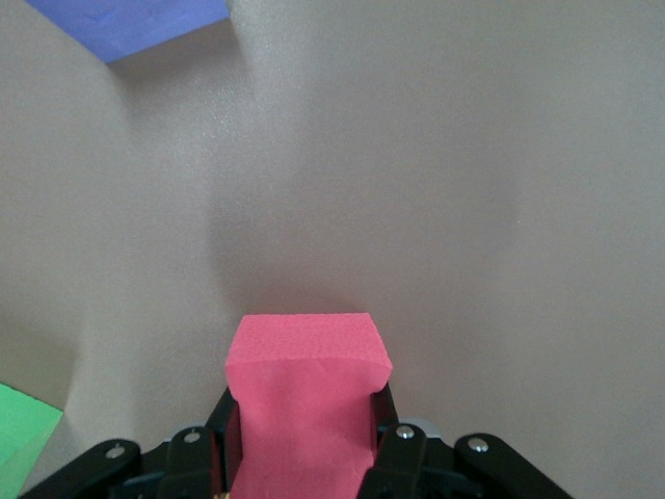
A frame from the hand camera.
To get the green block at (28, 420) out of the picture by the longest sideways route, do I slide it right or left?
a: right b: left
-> a
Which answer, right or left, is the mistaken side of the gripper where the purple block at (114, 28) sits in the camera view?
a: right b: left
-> a
